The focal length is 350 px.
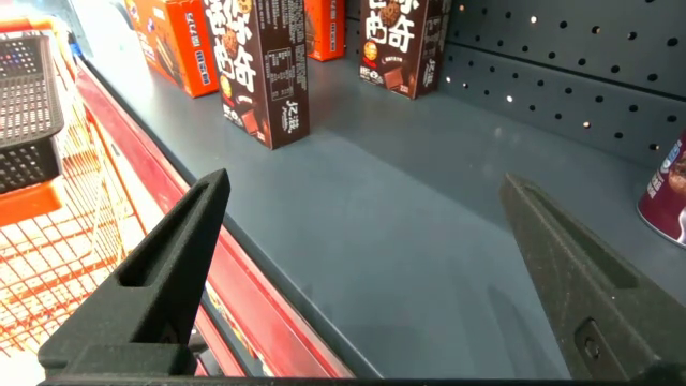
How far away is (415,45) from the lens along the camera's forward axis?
41.8 centimetres

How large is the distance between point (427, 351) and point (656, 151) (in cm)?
31.6

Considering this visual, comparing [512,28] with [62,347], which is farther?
[512,28]

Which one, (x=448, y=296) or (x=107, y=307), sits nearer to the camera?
(x=107, y=307)

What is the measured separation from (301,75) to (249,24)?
6.6 cm

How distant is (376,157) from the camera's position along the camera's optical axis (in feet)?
1.095

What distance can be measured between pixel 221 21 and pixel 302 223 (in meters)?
0.213

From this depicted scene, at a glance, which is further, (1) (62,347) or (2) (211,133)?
(2) (211,133)

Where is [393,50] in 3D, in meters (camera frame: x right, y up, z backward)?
(0.067, 0.178, -0.445)

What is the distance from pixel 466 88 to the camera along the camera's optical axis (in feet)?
1.455

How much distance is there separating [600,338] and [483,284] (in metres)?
0.158

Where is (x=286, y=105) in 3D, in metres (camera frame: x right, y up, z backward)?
(-0.053, 0.083, -0.341)

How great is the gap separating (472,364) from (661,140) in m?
0.303

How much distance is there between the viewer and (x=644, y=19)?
11.89 inches

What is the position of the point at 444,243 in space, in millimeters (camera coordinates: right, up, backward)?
(74, -38, -252)

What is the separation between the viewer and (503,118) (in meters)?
0.397

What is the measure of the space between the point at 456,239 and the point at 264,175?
0.170m

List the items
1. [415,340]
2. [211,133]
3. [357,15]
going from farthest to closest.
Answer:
[357,15]
[211,133]
[415,340]

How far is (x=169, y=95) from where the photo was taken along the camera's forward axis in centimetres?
45.4

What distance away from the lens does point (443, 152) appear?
34.3 centimetres

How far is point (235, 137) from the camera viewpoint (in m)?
0.370

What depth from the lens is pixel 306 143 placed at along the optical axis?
354mm

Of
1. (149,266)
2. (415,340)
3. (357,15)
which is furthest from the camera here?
(357,15)
